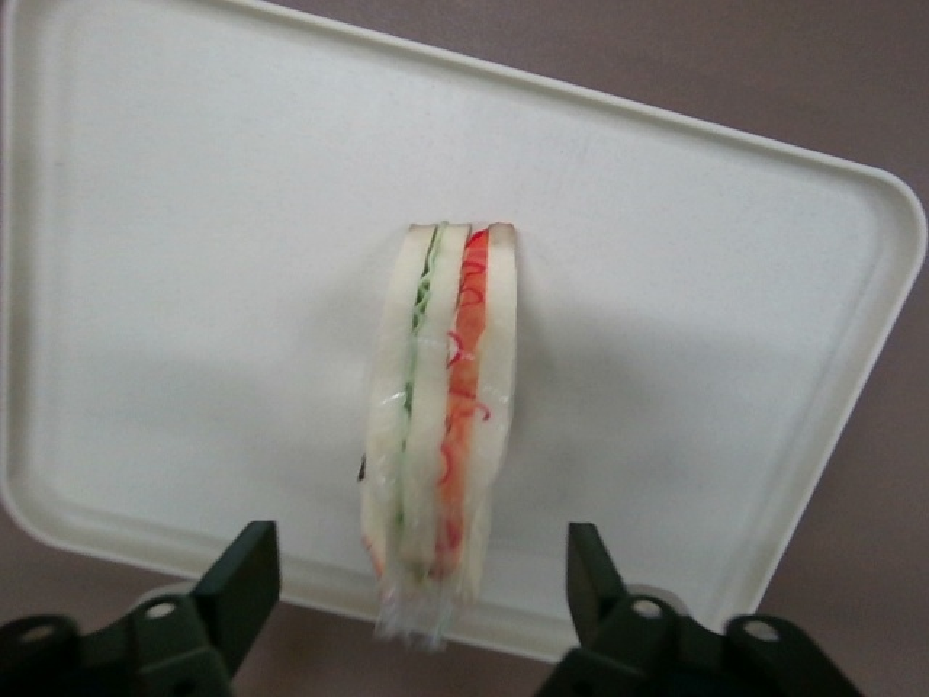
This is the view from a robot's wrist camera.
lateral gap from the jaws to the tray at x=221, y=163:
left 0.093 m
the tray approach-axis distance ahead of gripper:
0.099 m
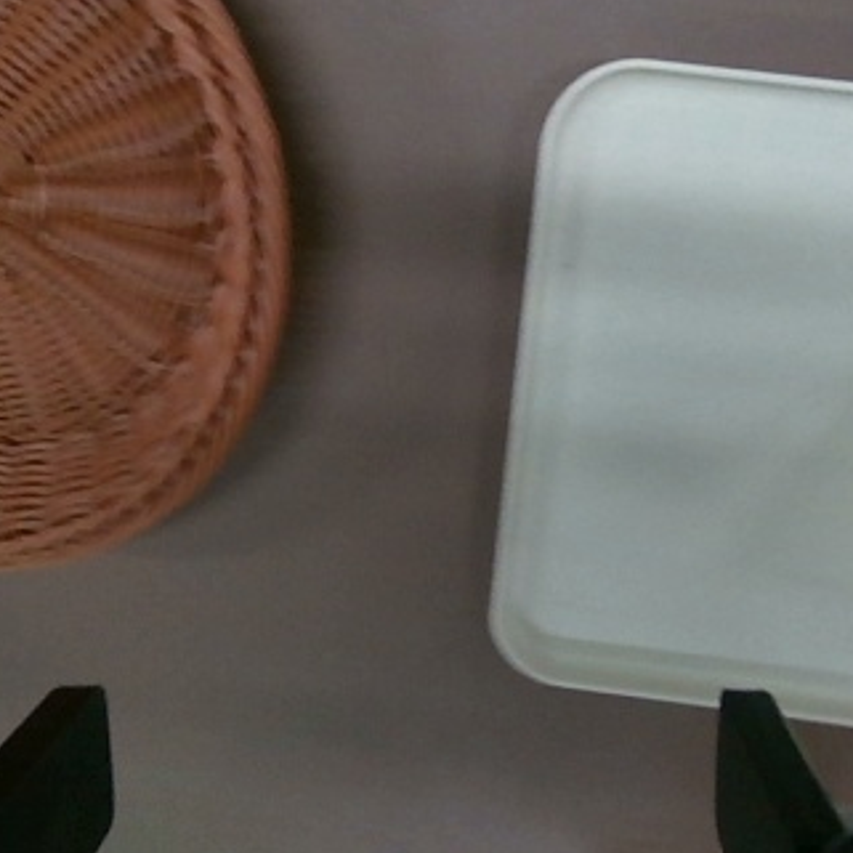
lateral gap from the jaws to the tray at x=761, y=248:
right 0.113 m
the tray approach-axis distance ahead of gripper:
0.240 m
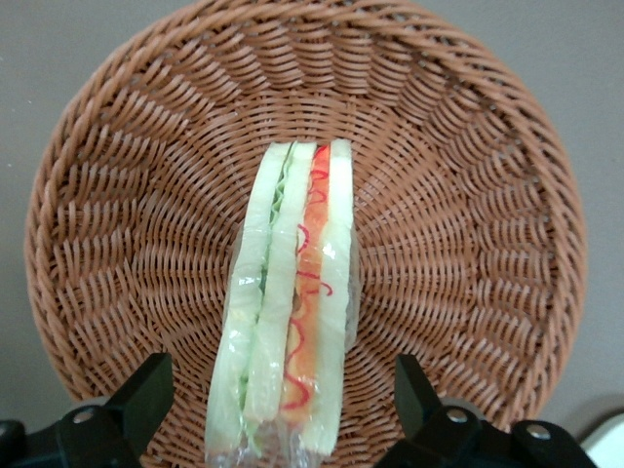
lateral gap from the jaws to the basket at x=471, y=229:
right 0.109 m
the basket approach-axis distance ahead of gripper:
0.078 m
